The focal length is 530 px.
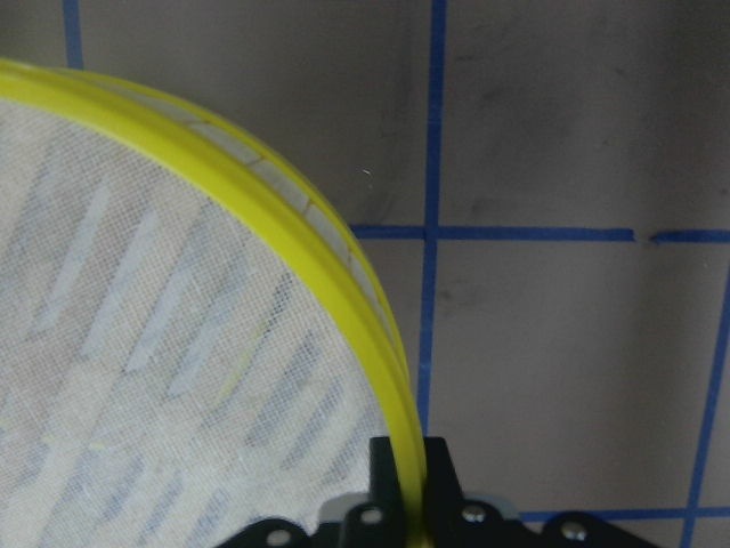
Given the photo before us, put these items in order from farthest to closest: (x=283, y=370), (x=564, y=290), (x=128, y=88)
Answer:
(x=564, y=290) → (x=283, y=370) → (x=128, y=88)

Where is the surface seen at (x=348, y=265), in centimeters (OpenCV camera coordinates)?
(-0.5, -0.1, 11.5)

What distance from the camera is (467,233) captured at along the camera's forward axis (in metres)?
0.383

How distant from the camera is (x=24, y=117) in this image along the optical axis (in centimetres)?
12.4

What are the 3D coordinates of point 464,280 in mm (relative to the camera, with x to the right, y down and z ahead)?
(69, 7, 391)

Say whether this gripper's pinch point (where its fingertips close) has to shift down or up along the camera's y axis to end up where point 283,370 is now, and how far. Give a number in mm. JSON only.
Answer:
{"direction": "up", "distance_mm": 31}

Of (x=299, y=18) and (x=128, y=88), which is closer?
(x=128, y=88)

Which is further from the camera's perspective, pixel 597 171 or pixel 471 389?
pixel 471 389

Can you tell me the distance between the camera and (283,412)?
0.511 feet

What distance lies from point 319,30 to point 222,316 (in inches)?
10.35

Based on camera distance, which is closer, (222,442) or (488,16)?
(222,442)

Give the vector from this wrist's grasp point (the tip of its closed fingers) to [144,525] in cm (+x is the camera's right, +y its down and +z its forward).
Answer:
(-8.5, 2.3, 1.2)

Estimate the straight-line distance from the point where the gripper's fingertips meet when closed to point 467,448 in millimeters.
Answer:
284

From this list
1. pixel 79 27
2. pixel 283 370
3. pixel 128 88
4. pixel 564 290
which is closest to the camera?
pixel 128 88

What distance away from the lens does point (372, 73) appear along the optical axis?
1.166ft

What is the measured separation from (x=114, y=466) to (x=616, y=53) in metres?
0.379

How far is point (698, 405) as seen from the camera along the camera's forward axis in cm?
42.5

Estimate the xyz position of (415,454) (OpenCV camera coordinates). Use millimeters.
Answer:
(10, 43, 123)

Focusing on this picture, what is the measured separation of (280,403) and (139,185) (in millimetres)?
72

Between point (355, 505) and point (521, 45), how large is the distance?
0.331m

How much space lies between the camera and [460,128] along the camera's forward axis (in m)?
0.366

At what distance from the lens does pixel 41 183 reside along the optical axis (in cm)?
13.4

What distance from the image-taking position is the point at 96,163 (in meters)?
0.130

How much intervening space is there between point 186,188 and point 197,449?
0.082m

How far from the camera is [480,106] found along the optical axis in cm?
36.4

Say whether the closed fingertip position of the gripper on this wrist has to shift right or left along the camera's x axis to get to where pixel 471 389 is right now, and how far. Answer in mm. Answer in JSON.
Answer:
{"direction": "right", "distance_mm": 67}

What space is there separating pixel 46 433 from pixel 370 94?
10.97 inches
